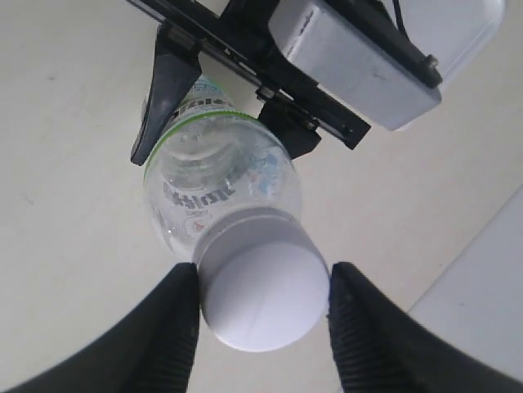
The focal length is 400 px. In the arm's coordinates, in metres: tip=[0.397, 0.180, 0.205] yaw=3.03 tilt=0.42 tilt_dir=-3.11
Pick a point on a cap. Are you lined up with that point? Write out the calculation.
Cap: pixel (261, 299)
Going straight down, the gripper lands at: (265, 294)
Error right in the image ~ -0.006 m
Error up in the image ~ 0.006 m
Image right, in the arm's axes = (cos(yaw), sin(yaw)) = (cos(3.03), sin(3.03)) = (-0.994, 0.111)
Image up, in the arm's axes = (-sin(yaw), cos(yaw)) = (-0.111, -0.994)
Move = error right * image right + error up * image up = -0.006 * (-0.994, 0.111) + 0.006 * (-0.111, -0.994) = (0.005, -0.007) m
Goal = tip + move = (0.397, 0.180) + (0.005, -0.007) = (0.402, 0.173) m
Distance to move = sqrt(0.005**2 + (-0.007)**2) = 0.009 m
Lined up (within 0.02 m)? 0.009 < 0.02, so yes
